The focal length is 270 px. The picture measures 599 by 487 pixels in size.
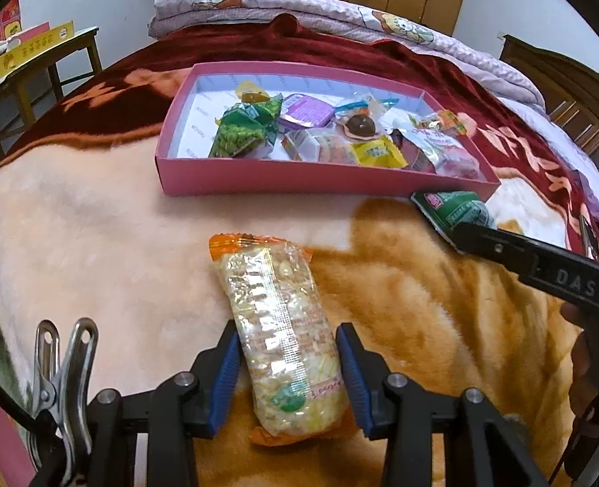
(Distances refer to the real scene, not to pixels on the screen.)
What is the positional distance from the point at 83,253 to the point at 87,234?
0.050 feet

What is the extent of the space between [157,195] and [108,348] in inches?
4.02

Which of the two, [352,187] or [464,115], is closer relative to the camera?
[352,187]

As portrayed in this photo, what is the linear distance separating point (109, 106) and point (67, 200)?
0.466 feet

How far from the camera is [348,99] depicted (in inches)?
10.86

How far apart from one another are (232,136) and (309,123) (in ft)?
0.253

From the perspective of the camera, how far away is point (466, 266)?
170mm

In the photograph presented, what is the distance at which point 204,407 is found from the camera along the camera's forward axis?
6.4cm

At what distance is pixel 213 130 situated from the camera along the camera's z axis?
20.1 centimetres

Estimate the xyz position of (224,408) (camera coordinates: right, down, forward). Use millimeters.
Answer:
(-24, 54, 73)

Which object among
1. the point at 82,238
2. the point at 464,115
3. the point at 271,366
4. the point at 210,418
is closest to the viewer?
the point at 210,418

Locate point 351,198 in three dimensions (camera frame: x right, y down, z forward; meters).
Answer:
(0.037, -0.031, 0.184)

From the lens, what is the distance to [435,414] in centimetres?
6.3

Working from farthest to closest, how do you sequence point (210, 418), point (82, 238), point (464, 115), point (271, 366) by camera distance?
point (464, 115)
point (82, 238)
point (271, 366)
point (210, 418)

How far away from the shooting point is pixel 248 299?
0.110 metres

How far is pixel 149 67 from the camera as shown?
29.8cm

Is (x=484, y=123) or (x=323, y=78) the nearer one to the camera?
(x=323, y=78)

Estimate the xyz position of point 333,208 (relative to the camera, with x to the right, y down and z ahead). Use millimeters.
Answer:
(23, -23, 176)

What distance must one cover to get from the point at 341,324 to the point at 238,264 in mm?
54

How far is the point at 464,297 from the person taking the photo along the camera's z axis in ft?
0.507

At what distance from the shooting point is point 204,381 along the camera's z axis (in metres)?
0.074

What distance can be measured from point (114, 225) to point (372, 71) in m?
0.508

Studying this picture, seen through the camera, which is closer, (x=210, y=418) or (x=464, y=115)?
(x=210, y=418)
